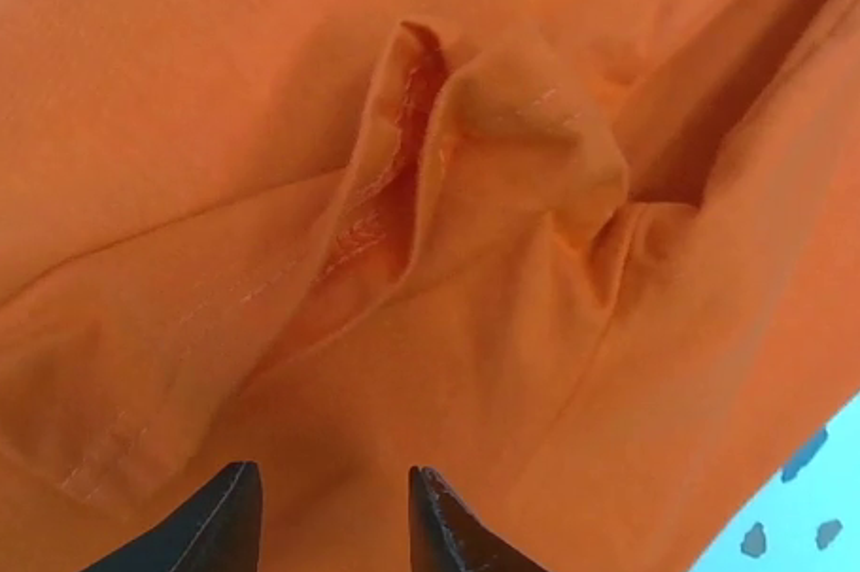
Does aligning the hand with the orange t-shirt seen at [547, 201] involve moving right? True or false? True
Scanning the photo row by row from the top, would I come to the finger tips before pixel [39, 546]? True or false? True.
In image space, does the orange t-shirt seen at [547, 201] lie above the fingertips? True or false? True.
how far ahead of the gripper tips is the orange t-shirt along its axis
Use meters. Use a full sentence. Projected onto the approach axis, the distance from the fingertips to the orange t-shirt comes to 0.049 m.
